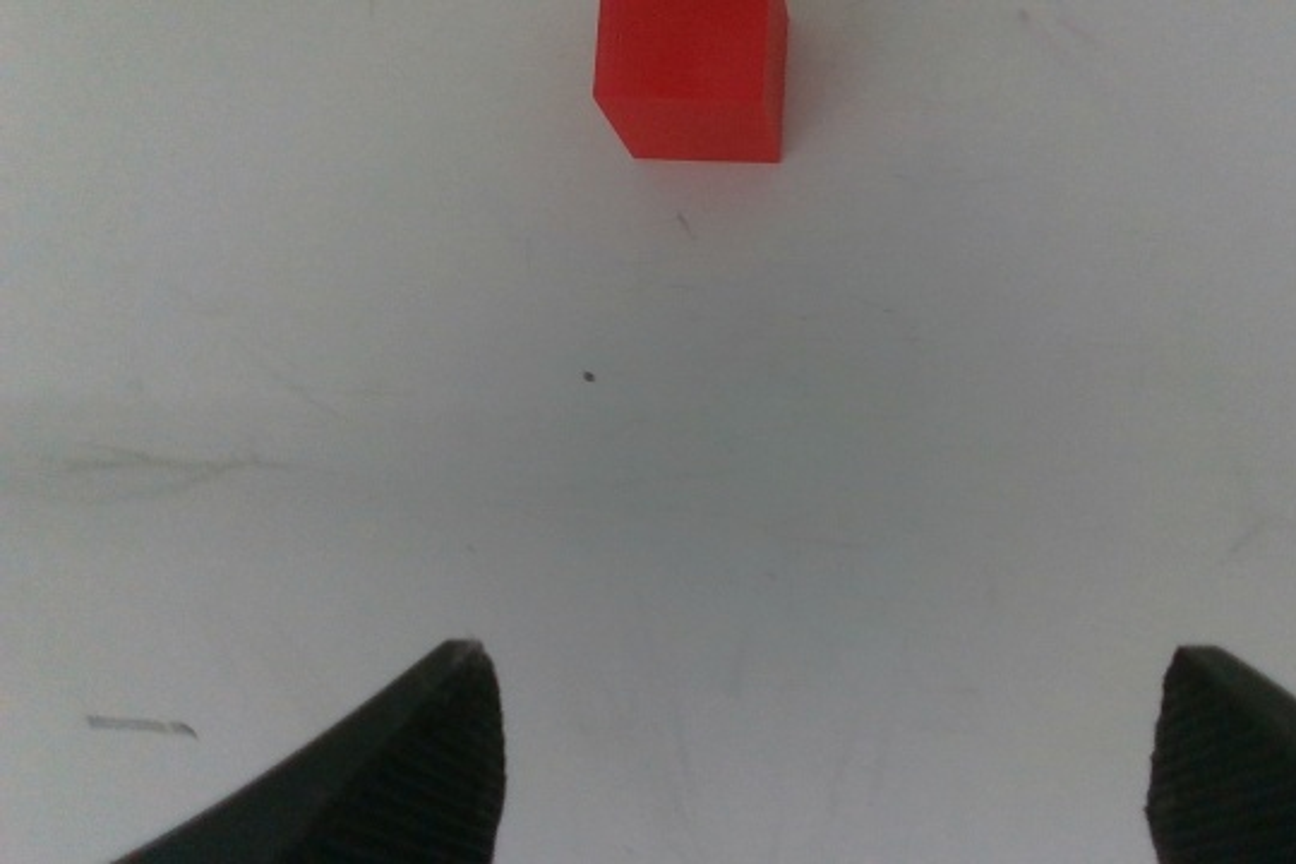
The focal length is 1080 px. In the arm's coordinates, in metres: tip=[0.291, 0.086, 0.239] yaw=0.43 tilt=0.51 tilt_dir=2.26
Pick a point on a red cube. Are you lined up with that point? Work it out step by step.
Red cube: pixel (692, 78)
Spot straight below the gripper: (893, 628)
Error right in the picture ≈ -0.048 m
Error up in the picture ≈ 0.144 m
Picture right, in the arm's axes = (cos(yaw), sin(yaw)) = (cos(0.43), sin(0.43)) = (0.909, 0.417)
Picture up, in the arm's axes = (-sin(yaw), cos(yaw)) = (-0.417, 0.909)
Move = error right · picture right + error up · picture up = -0.048 · (0.909, 0.417) + 0.144 · (-0.417, 0.909) = (-0.104, 0.111) m
Goal = tip + move = (0.291, 0.086) + (-0.104, 0.111) = (0.187, 0.197) m
Length of the move = √((-0.104)² + 0.111²) = 0.152 m
Lined up (within 0.02 m)? 0.152 ≥ 0.02, so no
